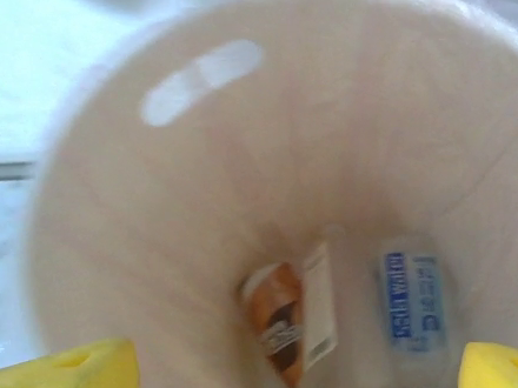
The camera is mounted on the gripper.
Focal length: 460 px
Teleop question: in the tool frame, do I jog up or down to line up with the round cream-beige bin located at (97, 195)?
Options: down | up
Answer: down
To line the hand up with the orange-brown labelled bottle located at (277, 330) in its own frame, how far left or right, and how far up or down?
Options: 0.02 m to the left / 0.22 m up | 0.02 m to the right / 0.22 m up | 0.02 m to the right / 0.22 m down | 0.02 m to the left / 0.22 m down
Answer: 0.02 m to the left / 0.22 m down
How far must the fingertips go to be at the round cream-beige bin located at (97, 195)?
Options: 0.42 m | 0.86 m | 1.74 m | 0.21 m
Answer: 0.21 m
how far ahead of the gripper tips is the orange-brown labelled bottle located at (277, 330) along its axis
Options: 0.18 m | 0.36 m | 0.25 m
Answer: 0.25 m
